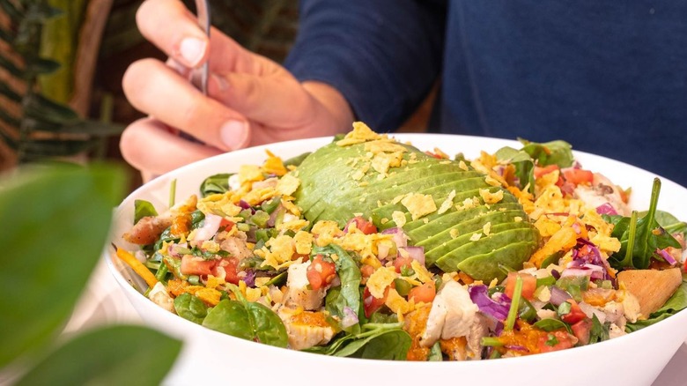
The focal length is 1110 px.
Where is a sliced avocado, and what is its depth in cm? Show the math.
Pixel: (374, 195)
Edges: (307, 216), (475, 172)
Span in the image = sqrt((475 - 307)^2 + (216 - 172)^2) = 174 px
True span: about 7.9 cm
Distance from the camera = focal length * true span / span in the image = 1110 * 7.9 / 174 = 50.4 cm
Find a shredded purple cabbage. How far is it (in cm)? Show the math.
Pixel: (490, 303)
Edges: (468, 288), (507, 315)
Span in the image = sqrt((507 - 468)^2 + (315 - 288)^2) = 47 px
True span: about 1.9 cm
Distance from the camera = focal length * true span / span in the image = 1110 * 1.9 / 47 = 44.9 cm
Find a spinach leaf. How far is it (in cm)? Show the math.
Pixel: (639, 235)
Edges: (624, 268), (660, 180)
Span in the image = sqrt((660 - 624)^2 + (268 - 180)^2) = 95 px
True span: about 4.3 cm
Distance from the camera = focal length * true span / span in the image = 1110 * 4.3 / 95 = 50.2 cm
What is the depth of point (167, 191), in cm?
58.4
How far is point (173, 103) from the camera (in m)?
0.67
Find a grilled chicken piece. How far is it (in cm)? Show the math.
Pixel: (449, 315)
Edges: (428, 346), (465, 289)
Span in the image = sqrt((465 - 428)^2 + (346 - 289)^2) = 68 px
True span: about 2.6 cm
Distance from the camera = focal length * true span / span in the image = 1110 * 2.6 / 68 = 42.4 cm
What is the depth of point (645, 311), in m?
0.47
